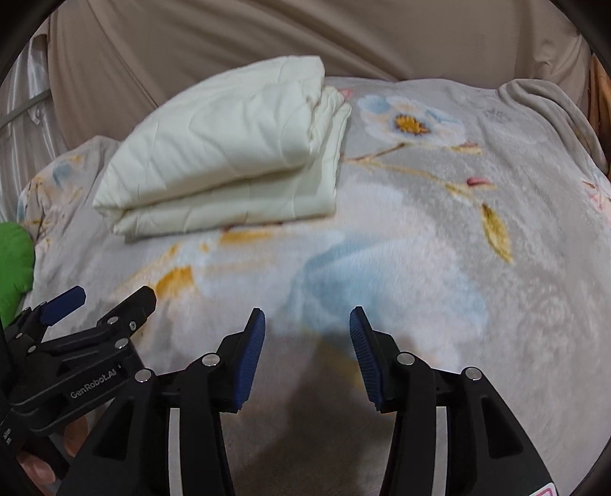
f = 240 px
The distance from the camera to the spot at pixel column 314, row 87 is 18.1 cm.
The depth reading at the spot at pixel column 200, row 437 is 4.3 cm.
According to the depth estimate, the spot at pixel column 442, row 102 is 32.2 cm from the camera.
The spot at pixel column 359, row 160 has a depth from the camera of 24.2 cm.
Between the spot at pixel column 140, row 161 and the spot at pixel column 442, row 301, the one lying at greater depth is the spot at pixel column 140, row 161.
